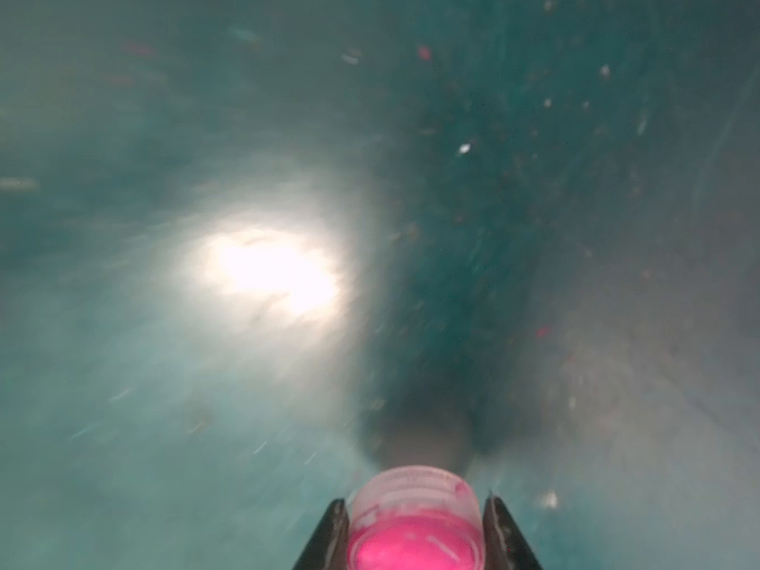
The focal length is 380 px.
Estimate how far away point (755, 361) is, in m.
0.092
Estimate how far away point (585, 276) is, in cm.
8.6
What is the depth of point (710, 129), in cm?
7.3
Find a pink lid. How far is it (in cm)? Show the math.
Location: (414, 560)
Endpoints: (351, 536), (482, 536)
Apparent size = 482 - 351 = 131 px
Actual size ≈ 3.0 cm
Depth = focal length · actual size / apparent size = 380 · 3.0 / 131 = 8.7 cm
